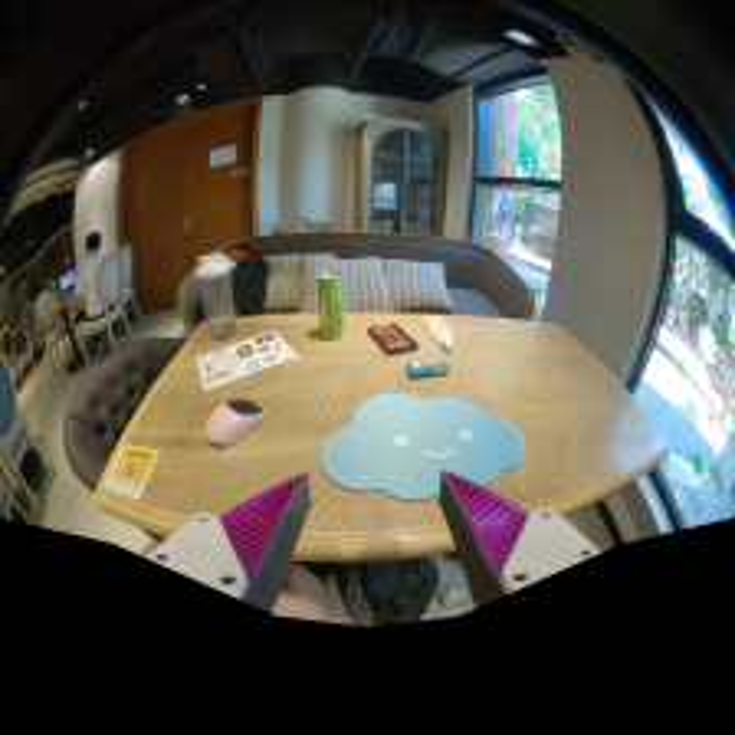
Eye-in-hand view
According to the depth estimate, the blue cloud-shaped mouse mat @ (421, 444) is 0.411 meters from the camera.
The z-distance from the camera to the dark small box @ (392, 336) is 0.671 meters.
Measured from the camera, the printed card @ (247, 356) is 0.609 meters away.
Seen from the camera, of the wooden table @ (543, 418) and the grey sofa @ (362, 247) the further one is the grey sofa.
